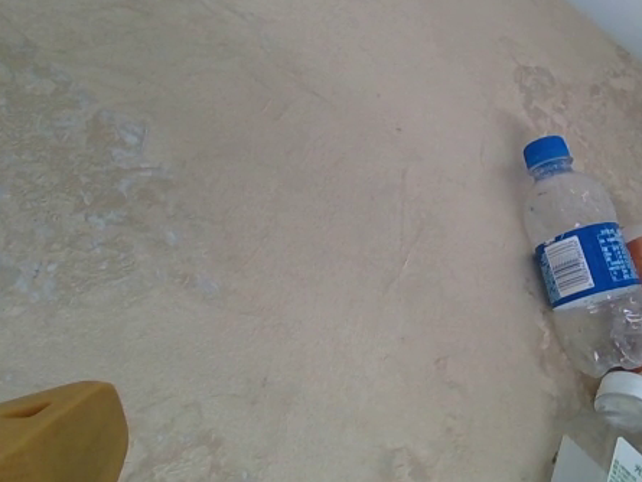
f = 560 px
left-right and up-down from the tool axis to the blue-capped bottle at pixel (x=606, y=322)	right by 125 mm / down by 143 mm
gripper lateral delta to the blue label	right by 116 mm
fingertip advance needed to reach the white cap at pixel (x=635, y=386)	191 mm
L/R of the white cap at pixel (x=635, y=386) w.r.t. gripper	right
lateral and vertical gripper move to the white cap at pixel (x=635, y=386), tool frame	right by 147 mm / down by 185 mm
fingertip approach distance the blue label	222 mm
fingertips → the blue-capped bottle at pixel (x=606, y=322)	276 mm
